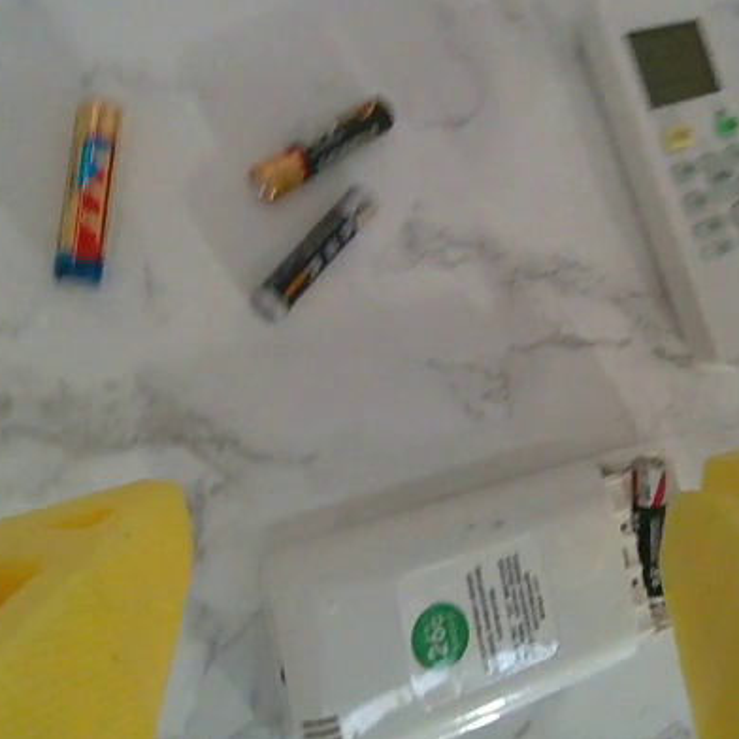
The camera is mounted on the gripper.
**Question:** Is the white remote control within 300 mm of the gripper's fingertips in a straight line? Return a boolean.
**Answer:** True

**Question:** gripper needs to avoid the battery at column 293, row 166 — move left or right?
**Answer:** right

